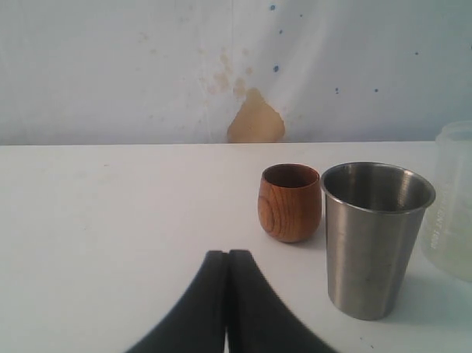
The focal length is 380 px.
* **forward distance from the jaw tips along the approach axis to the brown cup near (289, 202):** 10.5 inches
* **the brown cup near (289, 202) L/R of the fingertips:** Right
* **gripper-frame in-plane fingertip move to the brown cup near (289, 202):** Right by 2.8 inches, down by 4.1 inches
